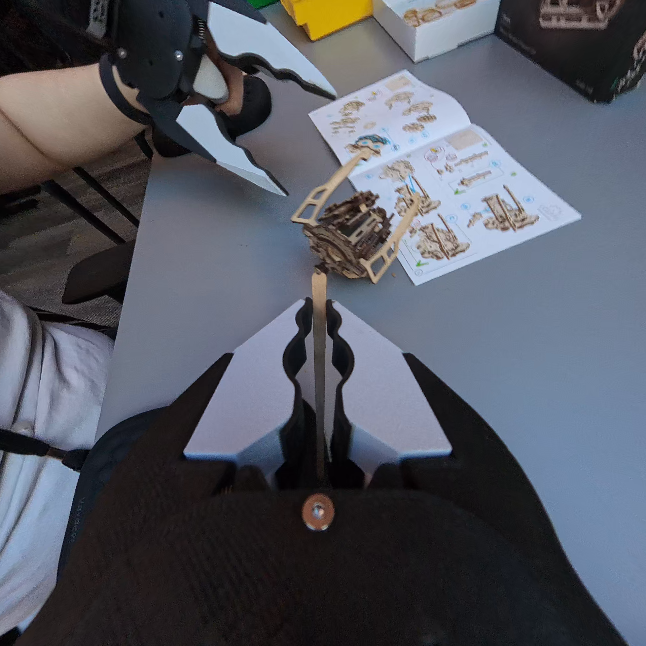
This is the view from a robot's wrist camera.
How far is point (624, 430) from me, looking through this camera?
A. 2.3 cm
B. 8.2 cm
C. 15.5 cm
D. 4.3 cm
C
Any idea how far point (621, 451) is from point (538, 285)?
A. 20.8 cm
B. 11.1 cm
B
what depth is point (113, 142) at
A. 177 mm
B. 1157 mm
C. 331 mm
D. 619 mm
C
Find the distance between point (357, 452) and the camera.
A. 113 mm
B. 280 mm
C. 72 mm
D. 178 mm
C
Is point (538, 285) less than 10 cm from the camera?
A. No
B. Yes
A
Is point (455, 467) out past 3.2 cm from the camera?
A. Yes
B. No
A
